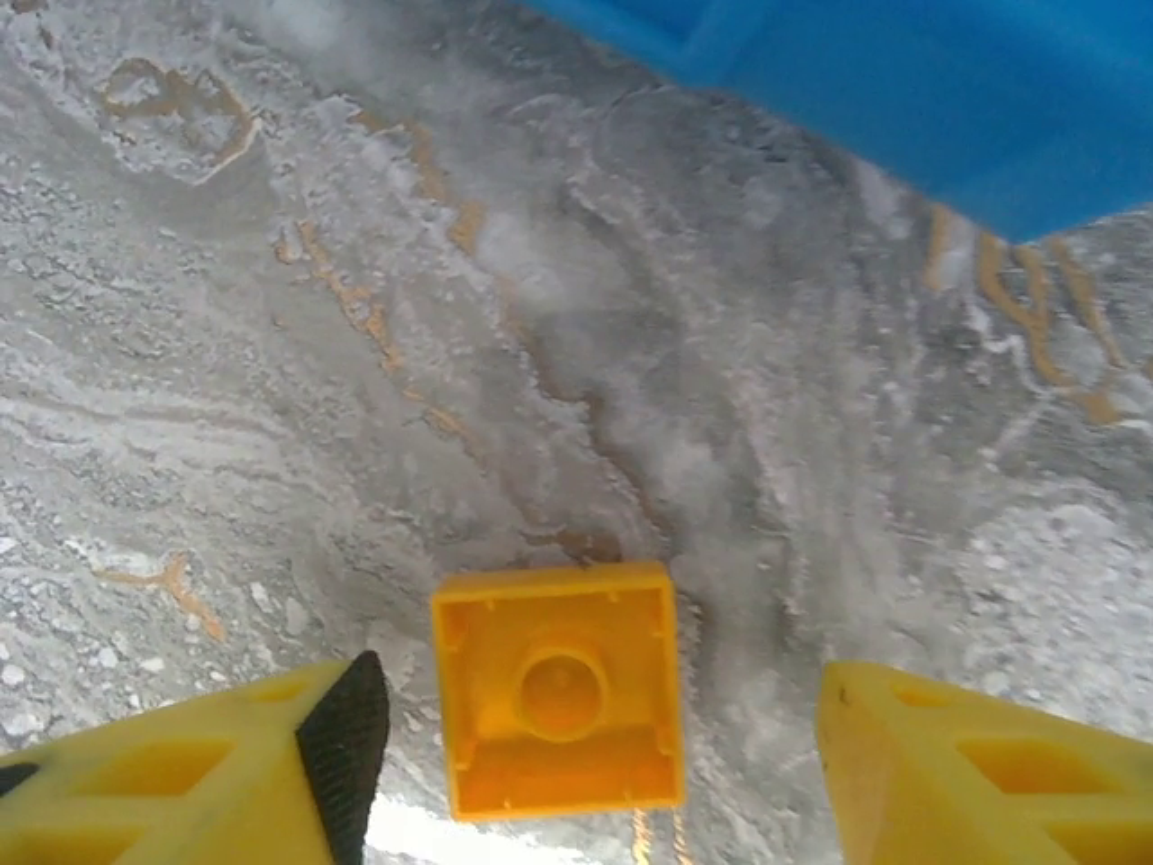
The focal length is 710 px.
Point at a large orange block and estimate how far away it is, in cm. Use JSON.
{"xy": [559, 658], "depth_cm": 9.5}
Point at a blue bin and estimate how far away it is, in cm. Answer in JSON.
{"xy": [1006, 107], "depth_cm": 5.9}
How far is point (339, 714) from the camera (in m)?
0.079
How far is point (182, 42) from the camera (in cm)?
10.0
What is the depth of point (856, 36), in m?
0.061
